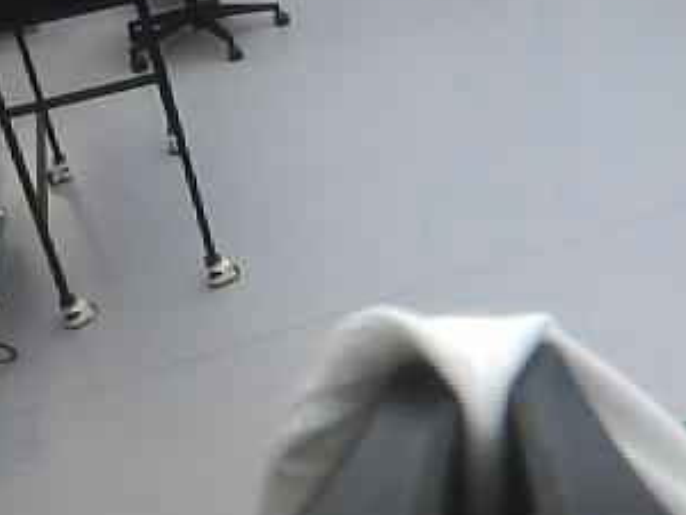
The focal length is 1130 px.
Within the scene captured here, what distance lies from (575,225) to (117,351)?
1.142 m

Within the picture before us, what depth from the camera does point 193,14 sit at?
4602 millimetres

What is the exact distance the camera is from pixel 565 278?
260.9 centimetres

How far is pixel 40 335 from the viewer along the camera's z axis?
294.5 centimetres

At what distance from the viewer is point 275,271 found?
2957 mm

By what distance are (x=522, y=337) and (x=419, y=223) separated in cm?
288.4

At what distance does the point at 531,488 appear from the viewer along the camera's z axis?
0.089 meters

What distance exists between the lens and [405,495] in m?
0.088

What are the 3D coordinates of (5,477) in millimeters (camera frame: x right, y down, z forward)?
(-673, 435, 2481)

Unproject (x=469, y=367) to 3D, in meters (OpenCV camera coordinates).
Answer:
(0.012, 0.011, 0.110)

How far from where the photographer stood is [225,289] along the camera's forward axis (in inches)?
115.54

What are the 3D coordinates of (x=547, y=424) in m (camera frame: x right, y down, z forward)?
(0.017, 0.014, 0.097)

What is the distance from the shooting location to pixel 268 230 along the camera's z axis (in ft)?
10.358

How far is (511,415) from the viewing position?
0.102 metres
